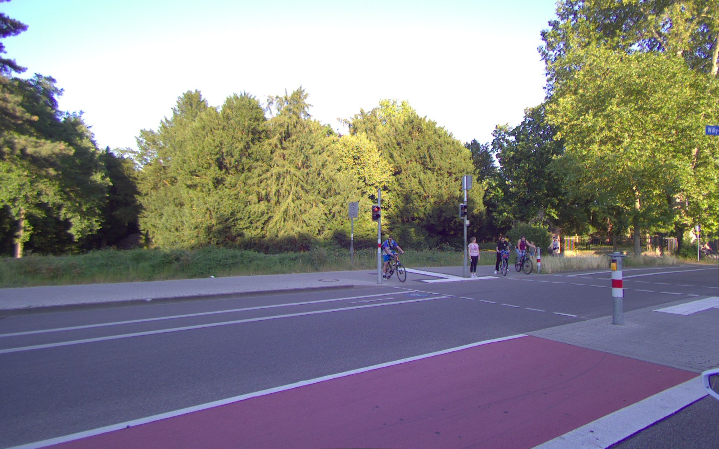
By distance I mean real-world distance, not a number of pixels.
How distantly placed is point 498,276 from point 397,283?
190 inches

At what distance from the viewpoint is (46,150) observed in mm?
26249

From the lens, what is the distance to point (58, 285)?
11489 mm

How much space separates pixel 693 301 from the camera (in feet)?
28.8

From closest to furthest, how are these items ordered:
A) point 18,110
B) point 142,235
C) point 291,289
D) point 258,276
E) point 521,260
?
1. point 291,289
2. point 258,276
3. point 521,260
4. point 18,110
5. point 142,235

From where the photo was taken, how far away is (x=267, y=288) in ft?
37.3

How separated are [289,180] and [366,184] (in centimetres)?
826

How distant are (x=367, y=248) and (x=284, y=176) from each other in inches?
402

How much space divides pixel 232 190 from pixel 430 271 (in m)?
23.0

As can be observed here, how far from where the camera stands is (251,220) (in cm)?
3812

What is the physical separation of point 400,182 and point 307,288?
1170 inches

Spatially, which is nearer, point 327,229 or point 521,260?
point 521,260

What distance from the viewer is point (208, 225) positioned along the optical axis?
3105 cm

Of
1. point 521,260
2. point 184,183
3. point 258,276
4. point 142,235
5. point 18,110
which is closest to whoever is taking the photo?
point 258,276

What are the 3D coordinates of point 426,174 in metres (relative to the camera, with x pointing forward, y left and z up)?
(37.94, -6.65, 5.26)

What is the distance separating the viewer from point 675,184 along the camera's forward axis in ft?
87.2

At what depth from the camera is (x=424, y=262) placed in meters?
21.3

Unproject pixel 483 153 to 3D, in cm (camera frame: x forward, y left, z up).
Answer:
(5986, -1964, 1156)

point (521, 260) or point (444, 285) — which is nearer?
point (444, 285)

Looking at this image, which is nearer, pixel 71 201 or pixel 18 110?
pixel 18 110

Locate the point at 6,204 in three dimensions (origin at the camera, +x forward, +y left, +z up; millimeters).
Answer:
(37325, 35993, 2199)

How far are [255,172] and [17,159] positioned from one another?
63.4ft

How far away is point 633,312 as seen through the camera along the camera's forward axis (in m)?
7.51
